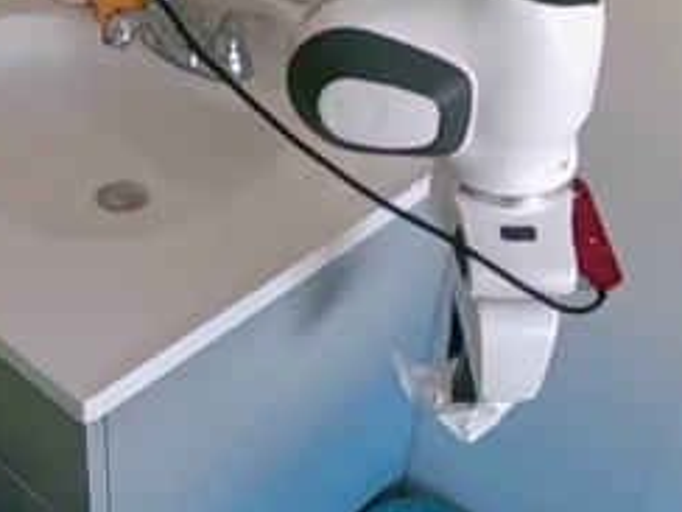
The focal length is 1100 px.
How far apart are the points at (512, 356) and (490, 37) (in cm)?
19.1
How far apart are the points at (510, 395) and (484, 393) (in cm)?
1.5
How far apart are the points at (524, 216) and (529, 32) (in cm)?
12.0
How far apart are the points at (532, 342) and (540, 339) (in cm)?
0.5
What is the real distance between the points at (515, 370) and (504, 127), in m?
0.15
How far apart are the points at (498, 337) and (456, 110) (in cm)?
14.0
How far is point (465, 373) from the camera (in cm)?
77.1
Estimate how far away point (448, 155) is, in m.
0.63
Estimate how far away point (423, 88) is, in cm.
59.6
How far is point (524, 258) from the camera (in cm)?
63.2
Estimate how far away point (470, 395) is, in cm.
79.3
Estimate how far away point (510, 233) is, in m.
0.64
